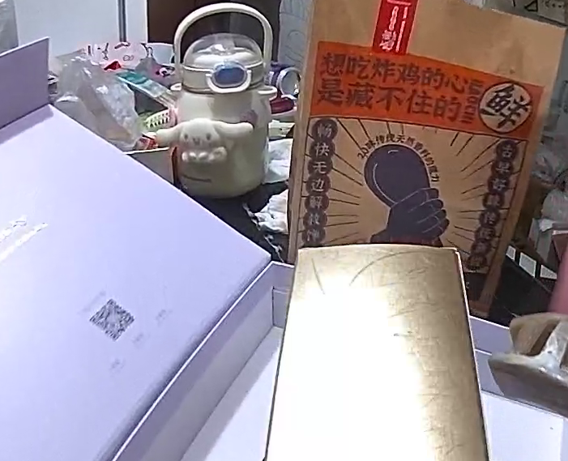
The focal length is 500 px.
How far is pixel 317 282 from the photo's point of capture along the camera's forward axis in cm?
12.1

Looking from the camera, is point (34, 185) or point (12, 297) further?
point (34, 185)

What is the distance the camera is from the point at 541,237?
1513 millimetres

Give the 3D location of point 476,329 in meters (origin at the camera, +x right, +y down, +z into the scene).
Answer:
(0.117, 0.058, 0.281)

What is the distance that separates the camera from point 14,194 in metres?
0.28

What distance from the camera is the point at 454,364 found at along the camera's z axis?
9.8 centimetres

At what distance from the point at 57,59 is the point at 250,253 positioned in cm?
66.5

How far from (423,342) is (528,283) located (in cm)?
35.6

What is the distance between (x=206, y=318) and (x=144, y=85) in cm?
53.4

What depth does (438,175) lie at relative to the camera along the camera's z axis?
302 millimetres

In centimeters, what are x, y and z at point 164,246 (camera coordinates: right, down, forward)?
(-7.3, 0.8, 29.9)

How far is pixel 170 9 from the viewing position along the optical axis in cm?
354.2

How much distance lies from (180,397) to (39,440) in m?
0.08

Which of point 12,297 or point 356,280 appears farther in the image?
point 12,297

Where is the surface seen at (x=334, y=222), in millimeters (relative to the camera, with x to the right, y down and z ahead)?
(32, -5, 321)

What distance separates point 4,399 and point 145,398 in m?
0.07

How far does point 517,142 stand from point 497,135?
0.58 inches

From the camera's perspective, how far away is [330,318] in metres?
0.11

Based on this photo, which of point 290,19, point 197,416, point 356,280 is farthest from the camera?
point 290,19

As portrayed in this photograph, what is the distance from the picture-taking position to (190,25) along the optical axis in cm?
44.5

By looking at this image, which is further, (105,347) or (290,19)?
(290,19)

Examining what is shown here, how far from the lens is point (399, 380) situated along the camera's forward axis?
9.7 cm

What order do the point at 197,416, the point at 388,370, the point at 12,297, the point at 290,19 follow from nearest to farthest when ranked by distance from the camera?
the point at 388,370 → the point at 12,297 → the point at 197,416 → the point at 290,19
